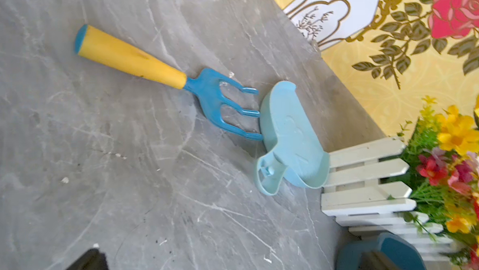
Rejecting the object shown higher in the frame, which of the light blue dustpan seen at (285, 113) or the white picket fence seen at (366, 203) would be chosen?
the white picket fence
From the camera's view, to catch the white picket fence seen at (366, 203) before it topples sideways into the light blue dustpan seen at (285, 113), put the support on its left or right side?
left
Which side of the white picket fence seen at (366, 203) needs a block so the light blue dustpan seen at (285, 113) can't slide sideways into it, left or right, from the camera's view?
left
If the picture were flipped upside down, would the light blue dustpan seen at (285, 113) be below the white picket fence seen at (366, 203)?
yes
